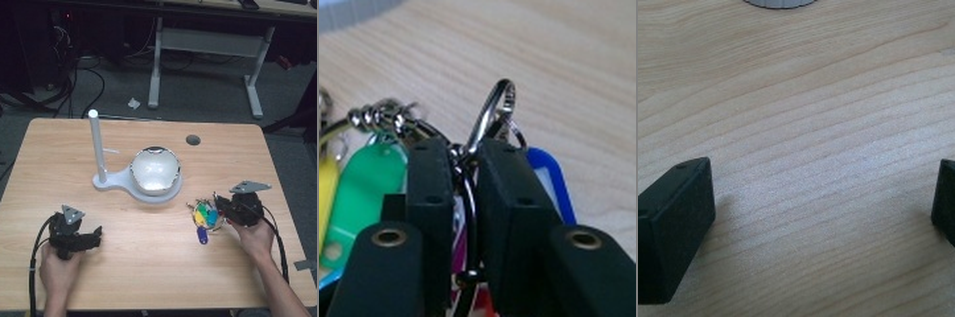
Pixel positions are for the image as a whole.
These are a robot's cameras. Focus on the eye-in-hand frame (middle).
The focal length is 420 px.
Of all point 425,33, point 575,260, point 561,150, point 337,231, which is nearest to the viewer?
point 575,260

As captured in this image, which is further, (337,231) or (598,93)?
(598,93)

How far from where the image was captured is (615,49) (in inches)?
7.81

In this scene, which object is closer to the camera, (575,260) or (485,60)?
(575,260)

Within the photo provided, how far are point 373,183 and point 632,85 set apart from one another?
0.391ft

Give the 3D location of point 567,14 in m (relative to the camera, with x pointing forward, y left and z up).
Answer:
(0.207, -0.042, 0.069)

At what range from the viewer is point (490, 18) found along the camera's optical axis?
20.0 centimetres

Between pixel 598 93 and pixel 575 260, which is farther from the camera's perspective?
pixel 598 93

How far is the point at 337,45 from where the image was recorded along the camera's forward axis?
0.599 feet

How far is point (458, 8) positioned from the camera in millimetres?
201

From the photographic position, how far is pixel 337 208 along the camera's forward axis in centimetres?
13.5

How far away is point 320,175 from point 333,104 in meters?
0.036

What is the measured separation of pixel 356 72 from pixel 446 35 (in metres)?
0.045

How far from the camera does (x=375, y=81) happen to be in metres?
0.175

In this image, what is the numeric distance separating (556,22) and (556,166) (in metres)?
0.082

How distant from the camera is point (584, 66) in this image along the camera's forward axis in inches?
7.52

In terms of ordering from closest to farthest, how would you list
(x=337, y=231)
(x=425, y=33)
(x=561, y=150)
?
(x=337, y=231)
(x=561, y=150)
(x=425, y=33)

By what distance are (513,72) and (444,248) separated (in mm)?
121

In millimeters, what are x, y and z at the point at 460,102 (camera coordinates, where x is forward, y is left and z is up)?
(174, 8, 23)

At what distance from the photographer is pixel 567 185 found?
0.161 m

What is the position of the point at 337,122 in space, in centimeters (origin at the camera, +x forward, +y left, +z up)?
(16.0, 5.6, 1.5)

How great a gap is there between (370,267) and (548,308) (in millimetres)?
33

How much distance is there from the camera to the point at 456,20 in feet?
0.648
